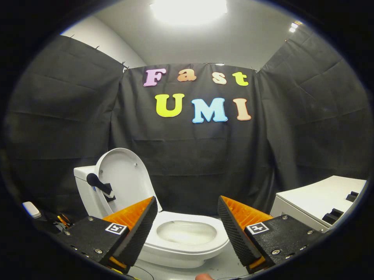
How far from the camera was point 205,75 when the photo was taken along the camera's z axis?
146.9 centimetres

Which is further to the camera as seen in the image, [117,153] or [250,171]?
[250,171]

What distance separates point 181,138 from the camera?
4.121ft

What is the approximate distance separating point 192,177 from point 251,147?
0.679 metres

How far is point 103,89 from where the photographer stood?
116.0 centimetres

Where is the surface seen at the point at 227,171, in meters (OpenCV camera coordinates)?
(0.394, 0.347, 1.160)

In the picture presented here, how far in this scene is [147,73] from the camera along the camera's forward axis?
1.533 m

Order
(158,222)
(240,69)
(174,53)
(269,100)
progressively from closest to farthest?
(158,222), (269,100), (240,69), (174,53)

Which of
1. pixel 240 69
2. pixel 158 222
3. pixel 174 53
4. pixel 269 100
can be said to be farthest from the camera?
pixel 174 53

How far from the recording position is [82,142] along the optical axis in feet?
2.889

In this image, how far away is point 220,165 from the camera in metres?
1.174

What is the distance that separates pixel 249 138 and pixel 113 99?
165.0cm

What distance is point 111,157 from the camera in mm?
460

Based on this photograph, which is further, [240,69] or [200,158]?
[240,69]

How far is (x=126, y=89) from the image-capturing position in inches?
54.12

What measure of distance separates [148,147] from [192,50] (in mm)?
2836

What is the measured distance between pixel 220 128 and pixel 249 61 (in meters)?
2.454

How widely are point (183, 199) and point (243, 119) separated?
1.134m

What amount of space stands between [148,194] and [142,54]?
3.739m

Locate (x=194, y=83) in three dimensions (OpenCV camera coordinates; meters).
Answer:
(0.080, -0.813, 1.462)

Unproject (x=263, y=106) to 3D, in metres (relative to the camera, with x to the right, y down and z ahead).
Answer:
(0.837, -0.427, 1.186)

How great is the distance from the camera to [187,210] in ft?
3.603

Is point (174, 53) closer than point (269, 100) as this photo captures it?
No
